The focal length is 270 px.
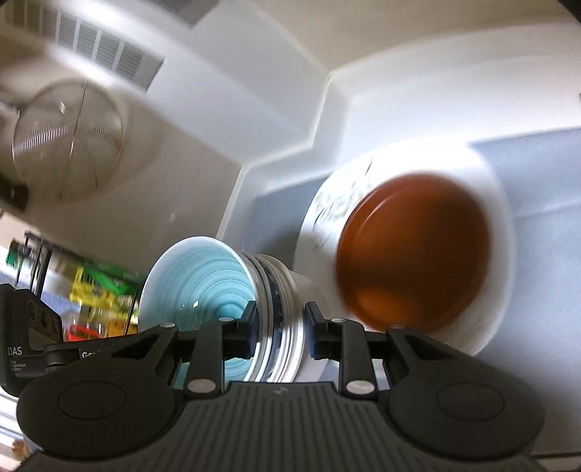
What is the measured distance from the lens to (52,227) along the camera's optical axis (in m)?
0.26

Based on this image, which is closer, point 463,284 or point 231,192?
point 463,284

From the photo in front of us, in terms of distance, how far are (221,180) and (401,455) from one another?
44.7 cm

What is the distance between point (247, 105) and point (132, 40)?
177 mm

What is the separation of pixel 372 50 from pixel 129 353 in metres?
0.44

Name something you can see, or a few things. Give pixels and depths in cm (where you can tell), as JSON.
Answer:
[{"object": "brown bowl", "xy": [414, 254], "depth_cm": 23.9}, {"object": "turquoise bowl", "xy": [203, 287], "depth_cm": 20.5}, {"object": "wire mesh strainer", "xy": [69, 142]}]

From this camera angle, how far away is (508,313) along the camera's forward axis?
6.55 inches

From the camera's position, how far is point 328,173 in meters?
0.38

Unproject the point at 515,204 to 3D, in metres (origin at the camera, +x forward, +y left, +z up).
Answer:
(0.182, -0.214, 0.036)

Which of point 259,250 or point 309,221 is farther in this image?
point 259,250

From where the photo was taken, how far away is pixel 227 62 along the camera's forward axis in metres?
0.27

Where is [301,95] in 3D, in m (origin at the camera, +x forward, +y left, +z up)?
(0.358, -0.026, 0.217)

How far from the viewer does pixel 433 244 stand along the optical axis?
22.7 cm

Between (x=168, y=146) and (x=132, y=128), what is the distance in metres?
0.07

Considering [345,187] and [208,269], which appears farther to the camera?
[345,187]

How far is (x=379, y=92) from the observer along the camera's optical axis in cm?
37.3

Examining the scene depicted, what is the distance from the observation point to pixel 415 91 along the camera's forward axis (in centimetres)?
32.9

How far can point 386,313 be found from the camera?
235 millimetres
